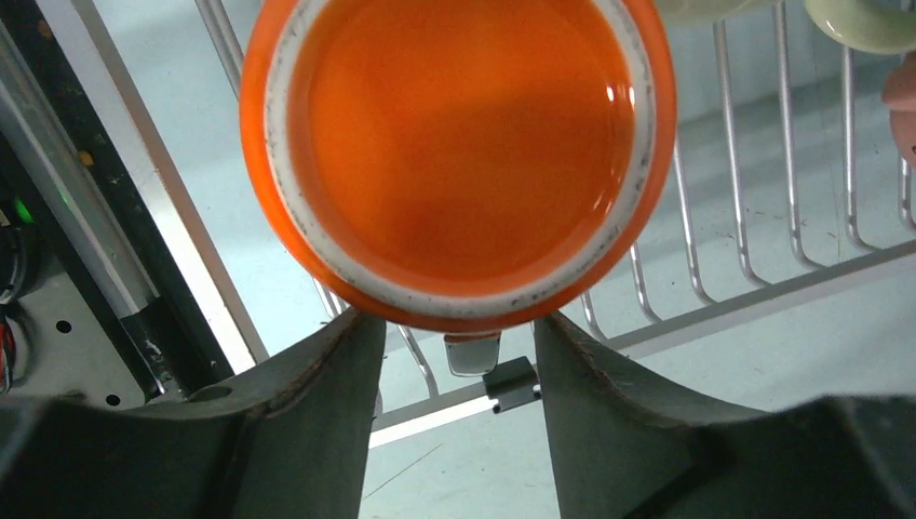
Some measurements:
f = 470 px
my fingertips and the orange cup, less than 0.1 metres apart?
[a] No [b] Yes

b

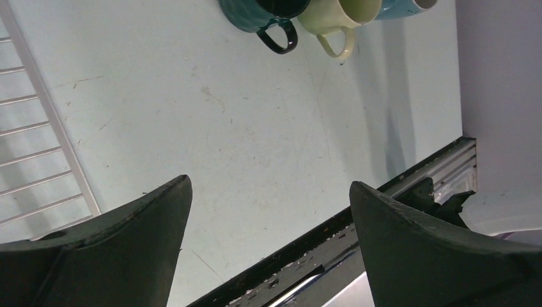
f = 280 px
my fingertips and the rack at <39, 128>, less than 0.2 metres apart?
[a] No [b] Yes

a

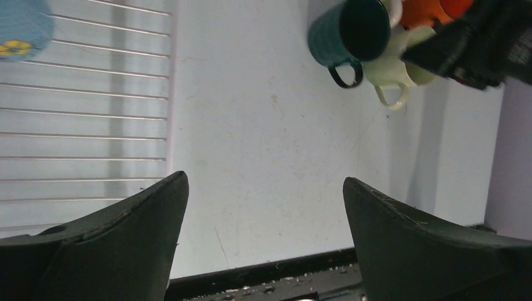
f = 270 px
my fingertips and the blue cup at <22, 29>, less than 0.4 metres apart?
[a] No [b] Yes

b

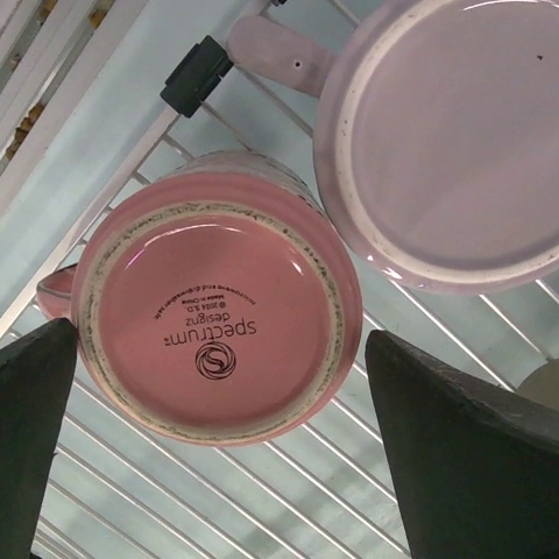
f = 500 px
my fingertips and the lilac-white cup at <486, 128>, less than 0.06 metres apart?
[a] No [b] Yes

a

